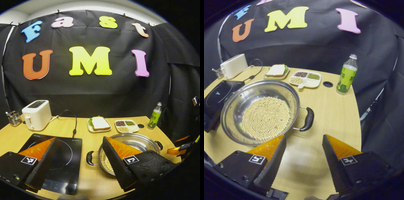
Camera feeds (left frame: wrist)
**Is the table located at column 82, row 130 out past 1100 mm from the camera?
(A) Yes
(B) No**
B

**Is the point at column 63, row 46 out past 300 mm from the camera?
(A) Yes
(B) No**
A

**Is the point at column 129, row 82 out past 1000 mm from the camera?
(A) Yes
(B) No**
B

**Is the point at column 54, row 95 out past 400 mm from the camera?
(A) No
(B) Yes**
B

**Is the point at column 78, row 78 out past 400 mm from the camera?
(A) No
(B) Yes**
B

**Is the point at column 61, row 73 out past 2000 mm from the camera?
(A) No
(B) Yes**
A

